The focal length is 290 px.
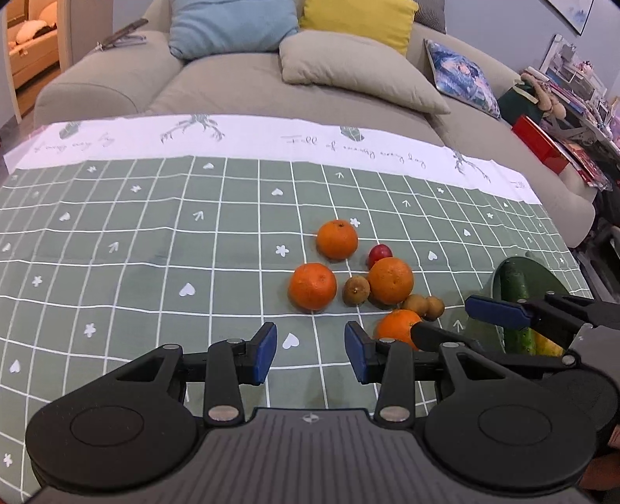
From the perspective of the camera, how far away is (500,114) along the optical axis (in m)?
1.033

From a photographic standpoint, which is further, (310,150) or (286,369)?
(310,150)

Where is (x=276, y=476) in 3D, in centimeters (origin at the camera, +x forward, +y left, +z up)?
(4.1, 0.6, -4.1)

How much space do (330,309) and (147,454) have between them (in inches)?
9.60

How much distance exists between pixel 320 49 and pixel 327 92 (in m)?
0.150

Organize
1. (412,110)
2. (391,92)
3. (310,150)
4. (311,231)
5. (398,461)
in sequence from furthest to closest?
(412,110)
(391,92)
(310,150)
(311,231)
(398,461)

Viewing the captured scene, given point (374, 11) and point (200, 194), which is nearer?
point (200, 194)

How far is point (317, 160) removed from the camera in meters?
0.441

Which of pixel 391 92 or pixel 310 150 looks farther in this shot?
pixel 391 92

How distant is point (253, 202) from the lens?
35.0 cm

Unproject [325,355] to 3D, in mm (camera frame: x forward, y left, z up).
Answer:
(248, -13, -92)

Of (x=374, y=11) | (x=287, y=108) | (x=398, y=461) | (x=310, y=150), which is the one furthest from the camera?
(x=374, y=11)

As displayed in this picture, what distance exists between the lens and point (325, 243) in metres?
0.305

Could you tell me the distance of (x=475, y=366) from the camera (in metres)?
0.078

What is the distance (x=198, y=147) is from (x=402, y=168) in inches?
13.44

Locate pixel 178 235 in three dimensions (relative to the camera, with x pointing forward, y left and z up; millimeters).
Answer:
(296, 144, 18)

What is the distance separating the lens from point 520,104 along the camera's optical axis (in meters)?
0.926

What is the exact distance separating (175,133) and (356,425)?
0.498m

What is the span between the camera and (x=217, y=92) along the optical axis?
1.800 ft

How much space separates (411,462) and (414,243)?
1.127ft

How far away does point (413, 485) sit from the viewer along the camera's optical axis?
0.038 m

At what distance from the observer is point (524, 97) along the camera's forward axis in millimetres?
901

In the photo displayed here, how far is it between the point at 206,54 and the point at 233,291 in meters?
0.846
